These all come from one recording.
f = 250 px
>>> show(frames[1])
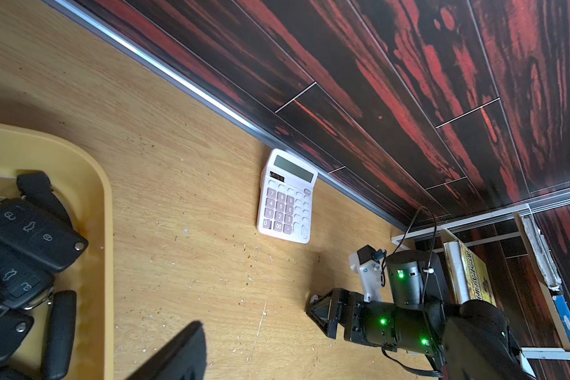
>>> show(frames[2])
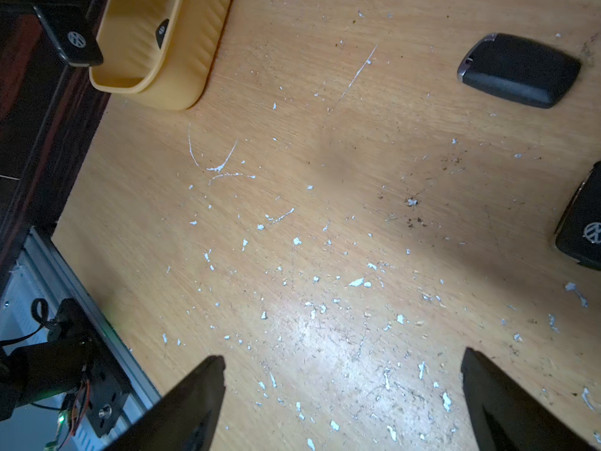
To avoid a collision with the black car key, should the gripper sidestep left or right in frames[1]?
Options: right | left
right
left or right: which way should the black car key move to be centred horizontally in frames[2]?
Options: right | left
left
